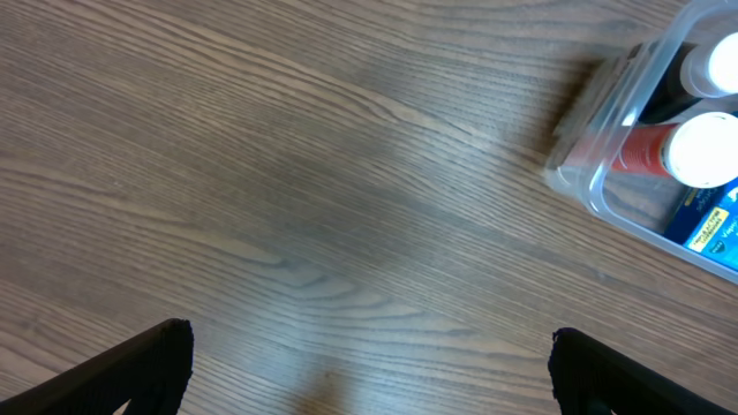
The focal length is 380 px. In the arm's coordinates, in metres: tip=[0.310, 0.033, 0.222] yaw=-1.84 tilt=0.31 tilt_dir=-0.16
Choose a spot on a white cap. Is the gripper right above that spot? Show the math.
White cap: pixel (700, 149)
Spot straight below the gripper: (378, 209)
Offset right in the picture ≈ 0.151 m
Offset up in the picture ≈ 0.051 m
Picture right, in the arm's axes = (cos(yaw), sin(yaw)) = (cos(-1.84), sin(-1.84)) = (-0.266, -0.964)
Picture up, in the arm's axes = (-sin(yaw), cos(yaw)) = (0.964, -0.266)
Move = offset right × picture right + offset up × picture up = 0.151 × (-0.266, -0.964) + 0.051 × (0.964, -0.266) = (0.009, -0.159) m
Target = tip + move = (0.310, 0.033) + (0.009, -0.159) = (0.319, -0.126) m
Distance to move = √(0.009² + (-0.159)²) = 0.159 m
Lined up (within 0.02 m)? 0.159 ≥ 0.02, so no
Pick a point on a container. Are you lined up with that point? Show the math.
Container: pixel (631, 200)
Spot straight below the gripper: (378, 209)
Offset right in the picture ≈ 0.212 m
Offset up in the picture ≈ 0.012 m
Picture right, in the arm's axes = (cos(yaw), sin(yaw)) = (cos(-1.84), sin(-1.84)) = (-0.266, -0.964)
Picture up, in the arm's axes = (-sin(yaw), cos(yaw)) = (0.964, -0.266)
Move = offset right × picture right + offset up × picture up = 0.212 × (-0.266, -0.964) + 0.012 × (0.964, -0.266) = (-0.045, -0.208) m
Target = tip + move = (0.310, 0.033) + (-0.045, -0.208) = (0.265, -0.175) m
Distance to move = √((-0.045)² + (-0.208)²) = 0.213 m
Lined up (within 0.02 m)? 0.213 ≥ 0.02, so no
